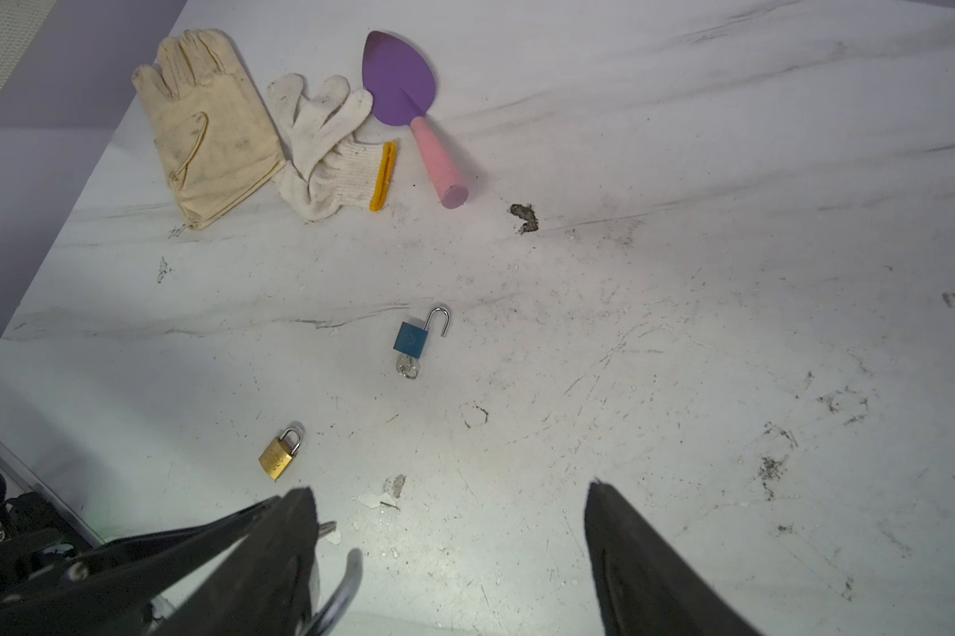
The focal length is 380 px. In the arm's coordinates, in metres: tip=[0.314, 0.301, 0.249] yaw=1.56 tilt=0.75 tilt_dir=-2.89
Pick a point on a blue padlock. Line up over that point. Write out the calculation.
Blue padlock: at (410, 339)
Going straight down, the gripper lands at: (507, 427)
Offset right in the image ~ -0.080 m
Offset up in the image ~ 0.069 m
Image right, in the arm's axes = (cos(yaw), sin(yaw)) = (cos(1.56), sin(1.56)) = (0.011, 1.000)
Image up, in the arm's axes = (-sin(yaw), cos(yaw)) = (-1.000, 0.011)
Move = offset right * image right + offset up * image up = -0.080 * (0.011, 1.000) + 0.069 * (-1.000, 0.011) = (-0.070, -0.079) m
Target = tip + move = (0.314, 0.301) + (-0.070, -0.079) = (0.244, 0.222) m
Length of the move = sqrt((-0.070)**2 + (-0.079)**2) = 0.106 m
Lined up before the move (within 0.02 m)? 0.106 >= 0.02, so no
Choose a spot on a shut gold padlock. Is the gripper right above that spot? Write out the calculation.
Shut gold padlock: at (279, 456)
Going straight down, the gripper lands at: (507, 427)
Offset right in the image ~ -0.202 m
Offset up in the image ~ -0.025 m
Image right, in the arm's axes = (cos(yaw), sin(yaw)) = (cos(1.56), sin(1.56)) = (0.011, 1.000)
Image up, in the arm's axes = (-sin(yaw), cos(yaw)) = (-1.000, 0.011)
Move = offset right * image right + offset up * image up = -0.202 * (0.011, 1.000) + (-0.025) * (-1.000, 0.011) = (0.023, -0.202) m
Target = tip + move = (0.314, 0.301) + (0.023, -0.202) = (0.337, 0.099) m
Length of the move = sqrt(0.023**2 + (-0.202)**2) = 0.203 m
Lined up (within 0.02 m)? 0.203 >= 0.02, so no
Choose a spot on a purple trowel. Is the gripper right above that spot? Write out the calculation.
Purple trowel: at (400, 75)
Going straight down, the gripper lands at: (507, 427)
Offset right in the image ~ -0.094 m
Offset up in the image ~ 0.324 m
Image right, in the arm's axes = (cos(yaw), sin(yaw)) = (cos(1.56), sin(1.56)) = (0.011, 1.000)
Image up, in the arm's axes = (-sin(yaw), cos(yaw)) = (-1.000, 0.011)
Move = offset right * image right + offset up * image up = -0.094 * (0.011, 1.000) + 0.324 * (-1.000, 0.011) = (-0.325, -0.090) m
Target = tip + move = (0.314, 0.301) + (-0.325, -0.090) = (-0.011, 0.211) m
Length of the move = sqrt((-0.325)**2 + (-0.090)**2) = 0.337 m
Lined up (within 0.02 m)? 0.337 >= 0.02, so no
